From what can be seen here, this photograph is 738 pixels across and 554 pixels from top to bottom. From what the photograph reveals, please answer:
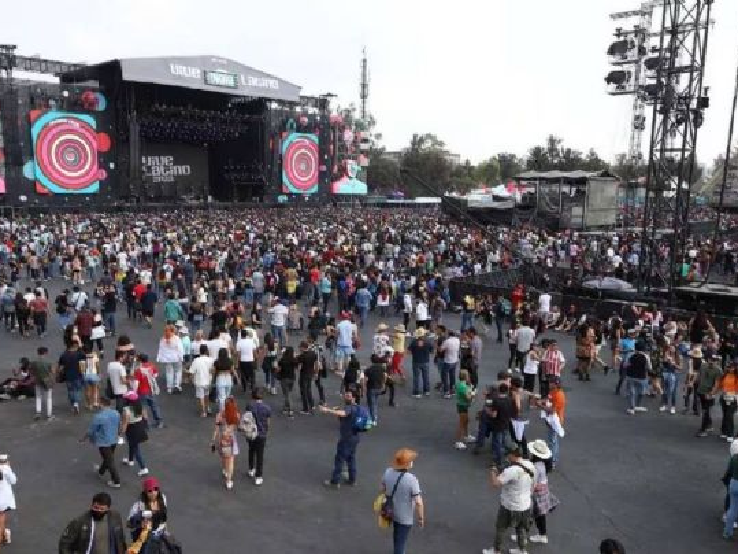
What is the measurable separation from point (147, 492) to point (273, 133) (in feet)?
142

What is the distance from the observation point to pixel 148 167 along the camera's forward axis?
44.8m

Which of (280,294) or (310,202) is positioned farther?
(310,202)

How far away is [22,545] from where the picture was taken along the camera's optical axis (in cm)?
567

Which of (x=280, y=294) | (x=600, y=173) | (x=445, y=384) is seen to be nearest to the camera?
(x=445, y=384)

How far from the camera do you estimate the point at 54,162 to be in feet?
115

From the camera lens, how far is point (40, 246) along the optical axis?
2019cm

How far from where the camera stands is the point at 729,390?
840 cm

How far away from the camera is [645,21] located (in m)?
40.3

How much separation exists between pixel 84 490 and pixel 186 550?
1.82 meters

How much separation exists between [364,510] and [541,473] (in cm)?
192

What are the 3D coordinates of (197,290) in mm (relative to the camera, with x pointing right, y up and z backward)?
(-3842, -292, -13643)

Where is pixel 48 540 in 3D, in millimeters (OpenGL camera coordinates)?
(-3078, -2532, -5776)

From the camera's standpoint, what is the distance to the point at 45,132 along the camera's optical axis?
113 ft

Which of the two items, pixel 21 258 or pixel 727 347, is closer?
pixel 727 347

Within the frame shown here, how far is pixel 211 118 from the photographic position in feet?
144

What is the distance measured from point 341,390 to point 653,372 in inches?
205

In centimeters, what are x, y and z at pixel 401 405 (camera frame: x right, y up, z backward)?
(52, -204, -983)

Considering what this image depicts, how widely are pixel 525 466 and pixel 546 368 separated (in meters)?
4.51

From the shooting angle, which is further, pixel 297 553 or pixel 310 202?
pixel 310 202

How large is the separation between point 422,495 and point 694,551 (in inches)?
104

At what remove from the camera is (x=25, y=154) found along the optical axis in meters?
33.7

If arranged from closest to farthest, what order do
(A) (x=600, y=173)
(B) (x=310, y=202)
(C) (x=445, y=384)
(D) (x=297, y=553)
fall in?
(D) (x=297, y=553), (C) (x=445, y=384), (A) (x=600, y=173), (B) (x=310, y=202)
